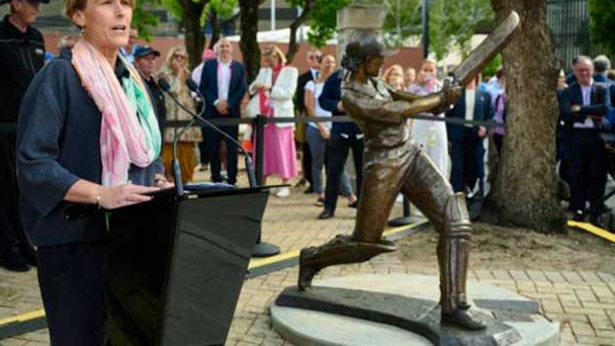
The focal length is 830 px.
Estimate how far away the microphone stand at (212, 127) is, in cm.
249.9
